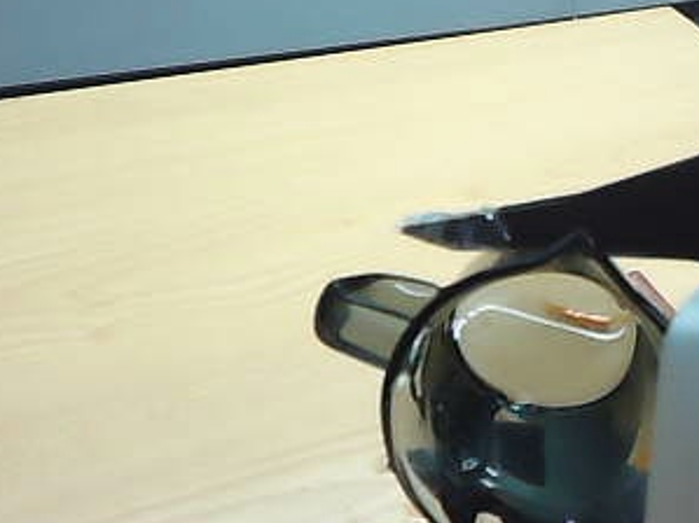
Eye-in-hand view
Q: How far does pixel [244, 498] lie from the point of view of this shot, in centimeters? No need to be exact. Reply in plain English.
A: Seen from the camera, pixel [244, 498] lies at a depth of 50 centimeters.
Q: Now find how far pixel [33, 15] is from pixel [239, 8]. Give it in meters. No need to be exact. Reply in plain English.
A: The vector from pixel [239, 8] to pixel [33, 15] has a length of 0.39 meters.
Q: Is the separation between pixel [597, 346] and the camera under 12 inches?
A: yes
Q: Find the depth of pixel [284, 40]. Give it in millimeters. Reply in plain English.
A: Seen from the camera, pixel [284, 40] lies at a depth of 2232 millimeters.
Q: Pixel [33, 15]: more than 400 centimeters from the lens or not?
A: no
